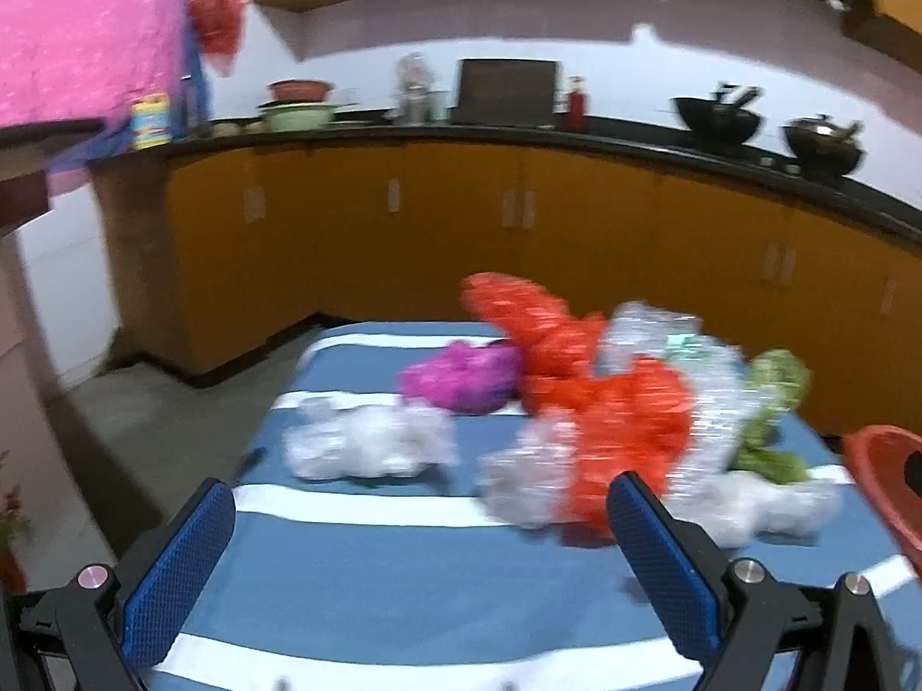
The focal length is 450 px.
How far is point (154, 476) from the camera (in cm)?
100.3
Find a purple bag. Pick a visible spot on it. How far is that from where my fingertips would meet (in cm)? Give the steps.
Where the fingertips would meet: at (421, 467), depth ~ 13.1 cm
Purple bag: at (461, 374), depth ~ 39.2 cm
Forward = object depth - fingertip depth = 39.2 - 13.1 = 26.1 cm
Right of the fingertips ~ 3.4 cm
Down from the fingertips ~ -1.3 cm
Straight-line distance = sqrt(forward**2 + right**2 + down**2) = sqrt(26.1**2 + 3.4**2 + (-1.3)**2) = 26.4 cm
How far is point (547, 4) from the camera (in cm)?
134.4
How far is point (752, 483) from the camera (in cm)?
24.5
